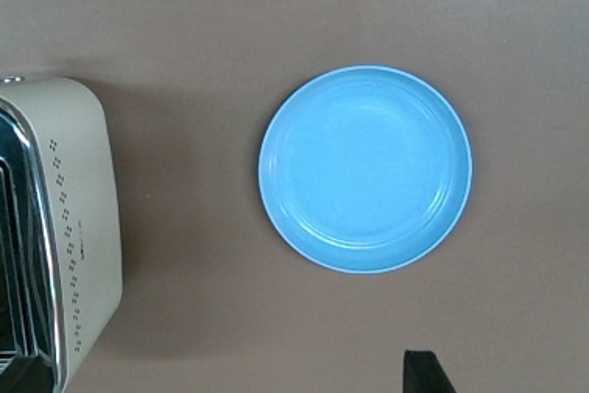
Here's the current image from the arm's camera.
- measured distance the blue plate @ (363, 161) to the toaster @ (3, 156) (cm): 32
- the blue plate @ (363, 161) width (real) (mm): 199
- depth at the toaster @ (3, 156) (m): 0.41
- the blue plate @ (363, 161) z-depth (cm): 58
